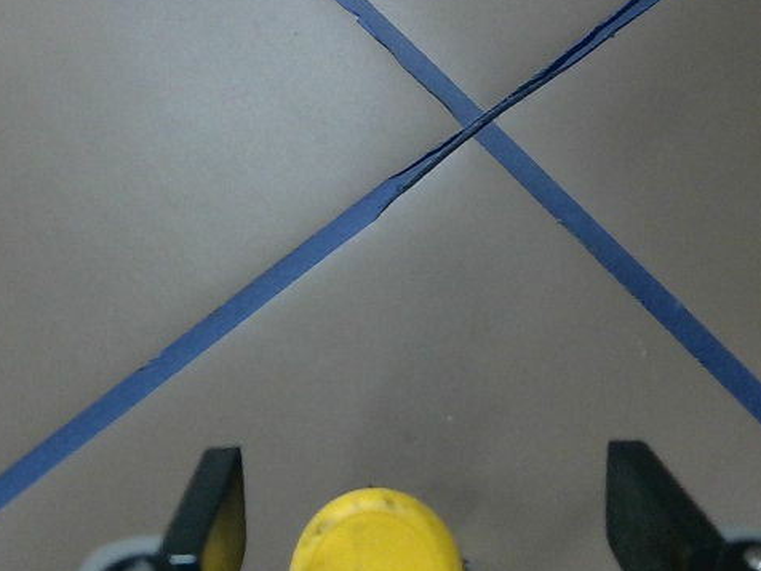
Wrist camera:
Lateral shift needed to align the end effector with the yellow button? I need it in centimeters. left 1.0
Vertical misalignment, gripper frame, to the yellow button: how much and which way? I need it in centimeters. down 1.4
